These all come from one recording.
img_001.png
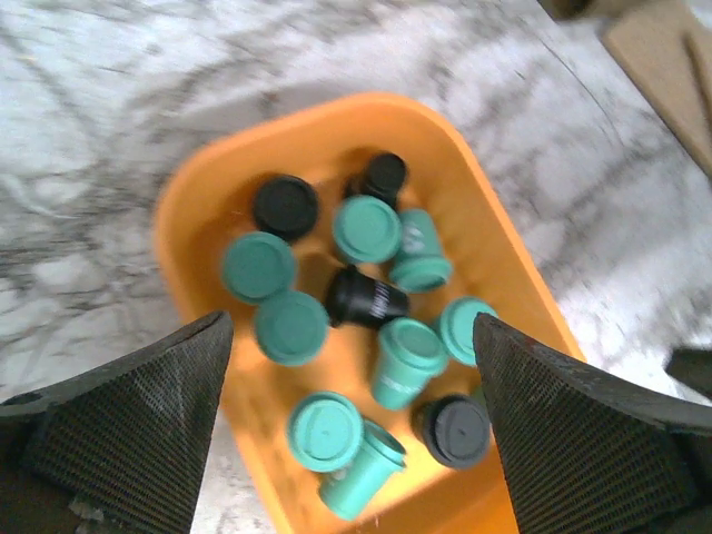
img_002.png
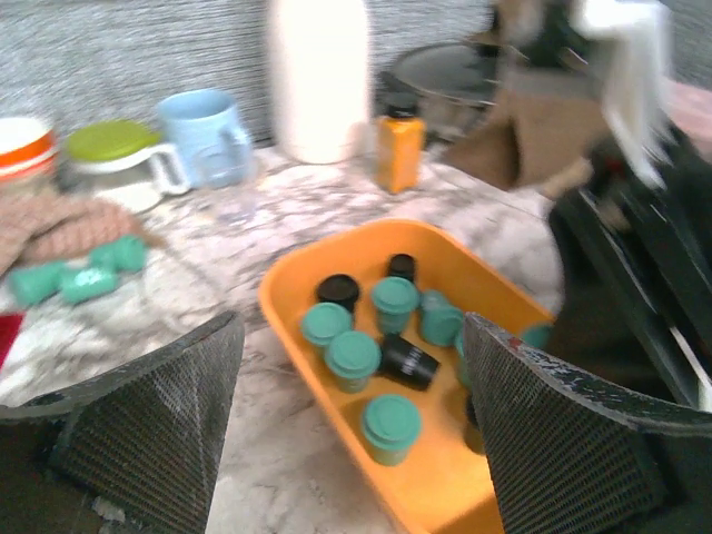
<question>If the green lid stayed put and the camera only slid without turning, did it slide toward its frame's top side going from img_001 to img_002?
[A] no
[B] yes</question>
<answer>[B]</answer>
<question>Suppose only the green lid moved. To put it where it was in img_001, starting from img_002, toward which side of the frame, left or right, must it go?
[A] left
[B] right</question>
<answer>[A]</answer>
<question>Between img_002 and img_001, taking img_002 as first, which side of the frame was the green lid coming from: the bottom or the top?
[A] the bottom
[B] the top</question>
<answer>[A]</answer>
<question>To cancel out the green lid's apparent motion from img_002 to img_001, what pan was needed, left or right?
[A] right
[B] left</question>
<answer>[B]</answer>
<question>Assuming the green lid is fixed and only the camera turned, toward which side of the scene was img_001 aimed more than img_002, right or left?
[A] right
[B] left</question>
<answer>[A]</answer>
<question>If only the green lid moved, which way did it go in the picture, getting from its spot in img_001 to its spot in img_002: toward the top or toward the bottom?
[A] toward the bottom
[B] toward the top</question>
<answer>[A]</answer>
